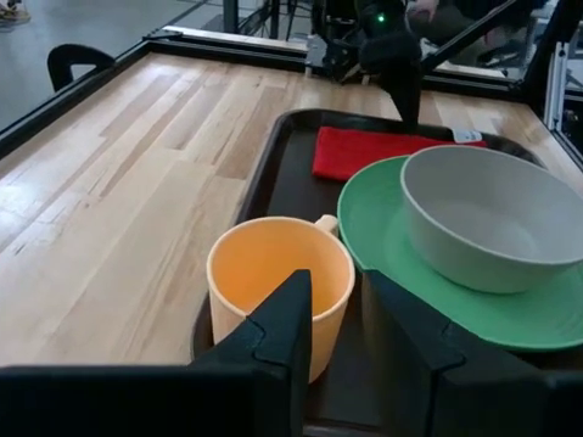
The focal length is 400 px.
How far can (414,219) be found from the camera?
1.064 feet

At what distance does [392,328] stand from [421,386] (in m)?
0.015

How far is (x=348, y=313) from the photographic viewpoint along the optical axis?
31.9 centimetres

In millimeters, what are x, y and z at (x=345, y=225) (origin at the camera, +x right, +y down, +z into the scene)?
(48, 7, 350)

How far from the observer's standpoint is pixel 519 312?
319 mm

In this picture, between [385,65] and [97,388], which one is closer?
[97,388]

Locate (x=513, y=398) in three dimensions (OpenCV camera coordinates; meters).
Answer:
(0.026, 0.021, 0.044)

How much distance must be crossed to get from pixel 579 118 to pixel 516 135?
215mm

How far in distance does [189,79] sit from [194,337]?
0.528m

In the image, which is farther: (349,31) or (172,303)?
(349,31)

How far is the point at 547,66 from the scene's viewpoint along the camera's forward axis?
0.670 m

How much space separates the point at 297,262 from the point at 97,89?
51.0 cm

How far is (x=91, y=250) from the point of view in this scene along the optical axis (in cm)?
35.6

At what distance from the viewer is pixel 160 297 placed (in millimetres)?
321

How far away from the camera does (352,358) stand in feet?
0.941

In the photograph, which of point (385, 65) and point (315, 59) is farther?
point (315, 59)

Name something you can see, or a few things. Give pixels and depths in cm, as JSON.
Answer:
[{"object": "cup", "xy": [251, 263], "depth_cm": 26.9}]

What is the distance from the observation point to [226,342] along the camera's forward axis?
67 mm
